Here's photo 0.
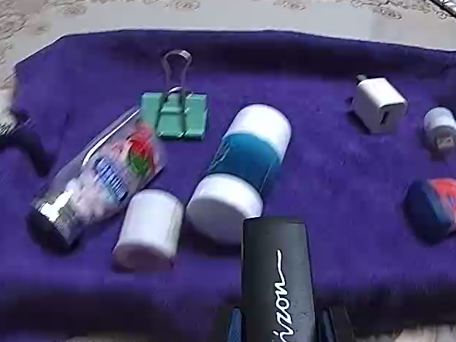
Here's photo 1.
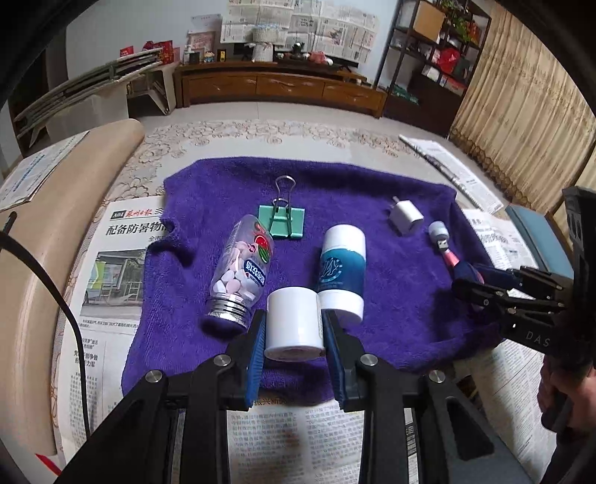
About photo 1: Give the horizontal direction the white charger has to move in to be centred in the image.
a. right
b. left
b. left

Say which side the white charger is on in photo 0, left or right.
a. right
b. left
a. right

